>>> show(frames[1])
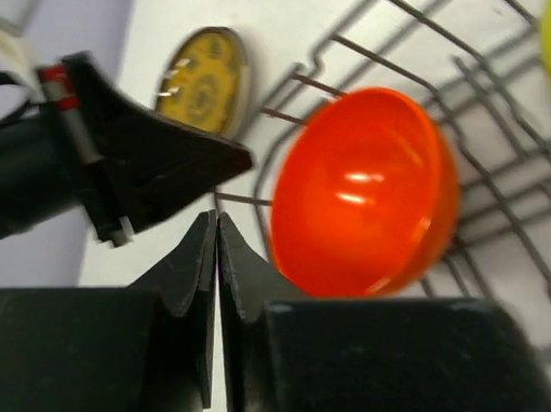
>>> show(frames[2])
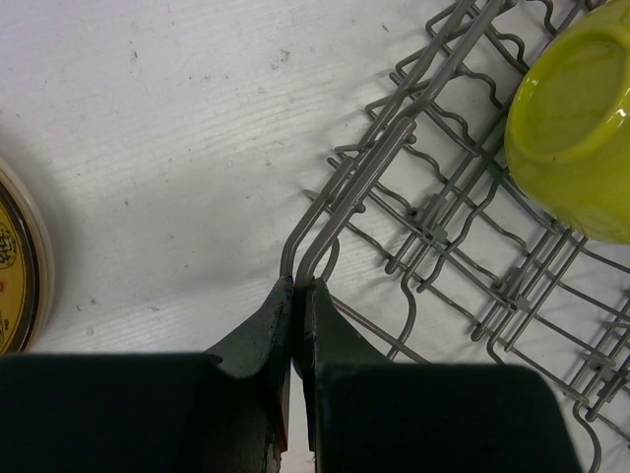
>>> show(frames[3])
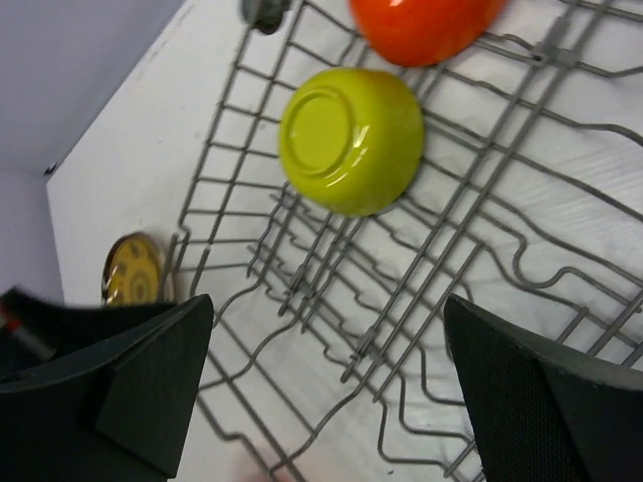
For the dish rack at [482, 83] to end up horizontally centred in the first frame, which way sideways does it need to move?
left
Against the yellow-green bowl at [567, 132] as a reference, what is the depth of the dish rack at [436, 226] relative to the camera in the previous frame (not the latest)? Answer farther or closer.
farther
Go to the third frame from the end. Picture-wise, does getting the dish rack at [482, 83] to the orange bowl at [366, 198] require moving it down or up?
down
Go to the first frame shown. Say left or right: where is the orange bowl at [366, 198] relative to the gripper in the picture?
right
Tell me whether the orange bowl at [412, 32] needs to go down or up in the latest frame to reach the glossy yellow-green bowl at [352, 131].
down
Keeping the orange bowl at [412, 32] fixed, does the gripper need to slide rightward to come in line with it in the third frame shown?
yes
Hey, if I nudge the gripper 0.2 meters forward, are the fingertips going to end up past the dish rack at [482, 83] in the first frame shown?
yes
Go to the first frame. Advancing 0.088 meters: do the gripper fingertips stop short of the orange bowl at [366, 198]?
no
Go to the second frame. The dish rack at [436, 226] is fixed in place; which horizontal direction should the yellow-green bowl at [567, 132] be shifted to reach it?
left
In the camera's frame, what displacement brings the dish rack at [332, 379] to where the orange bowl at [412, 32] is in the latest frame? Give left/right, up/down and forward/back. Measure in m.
right by 0.049, then up by 0.245, then back by 0.098
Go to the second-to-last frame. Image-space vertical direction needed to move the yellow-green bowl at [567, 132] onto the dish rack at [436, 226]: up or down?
down
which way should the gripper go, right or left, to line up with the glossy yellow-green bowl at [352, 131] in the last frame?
right
